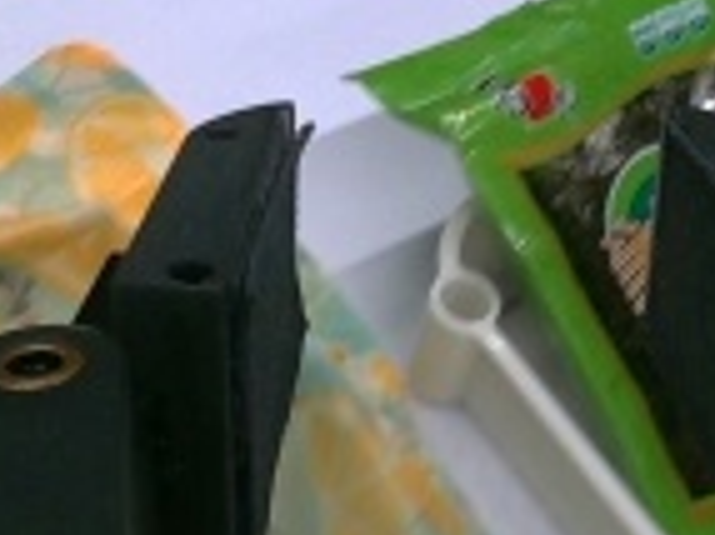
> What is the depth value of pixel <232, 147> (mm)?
around 101 millimeters
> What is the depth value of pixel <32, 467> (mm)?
around 65 millimeters
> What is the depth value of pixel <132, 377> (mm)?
around 80 millimeters
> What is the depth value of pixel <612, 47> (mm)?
around 269 millimeters
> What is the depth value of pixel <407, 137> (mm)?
around 332 millimeters
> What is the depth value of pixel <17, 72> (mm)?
around 324 millimeters
